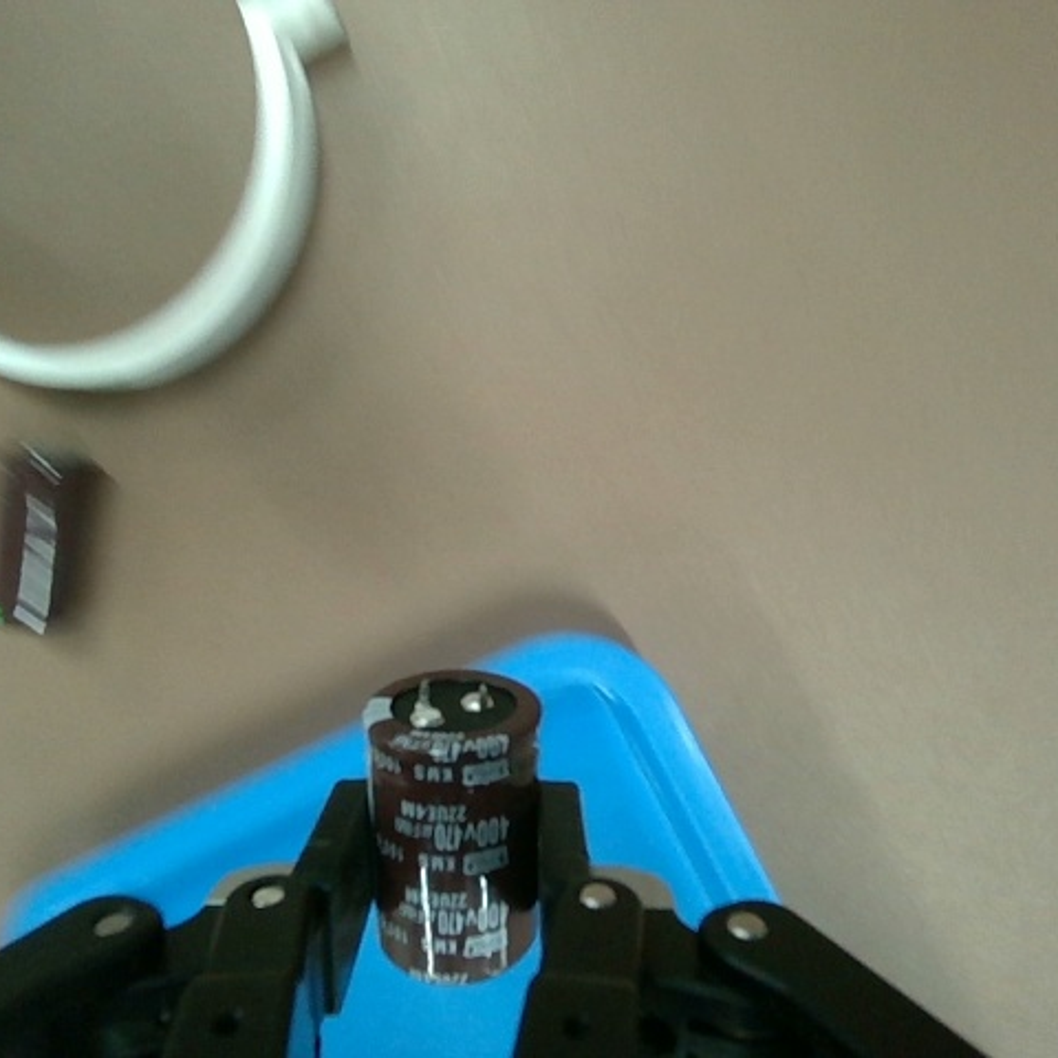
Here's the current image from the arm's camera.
Q1. For a two-finger grasp, how wide is the dark brown cylindrical capacitor near column 452, row 748 (m)?
A1. 0.027

Q2. How far is the dark brown cylindrical capacitor near column 452, row 748 to the blue tray near column 616, row 737 (m)?
A2. 0.180

Q3. Say the depth of the dark brown cylindrical capacitor near column 452, row 748. Give it in m.
A3. 0.134

Q4. What's the range from the camera to the blue tray near column 616, row 737 (m)?
A4. 0.304

Q5. What is the real-world size of the dark brown cylindrical capacitor near column 452, row 748 at its longest (m)?
A5. 0.052

